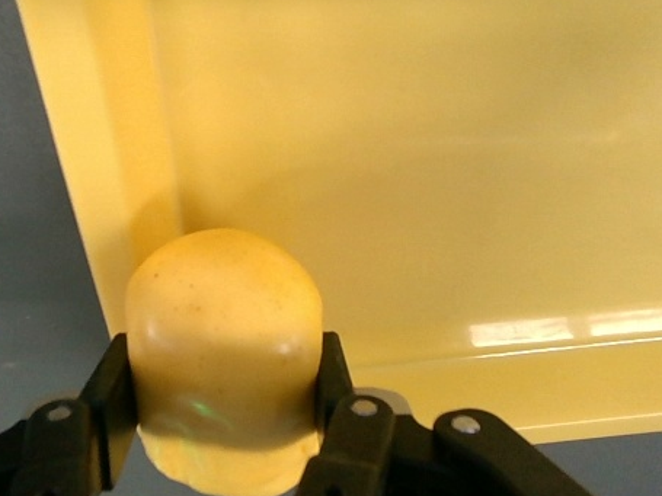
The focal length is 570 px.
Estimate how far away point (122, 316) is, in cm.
17.1
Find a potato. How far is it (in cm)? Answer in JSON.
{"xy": [224, 316], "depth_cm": 12.7}
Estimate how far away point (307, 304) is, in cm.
13.5
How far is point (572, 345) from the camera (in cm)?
23.4
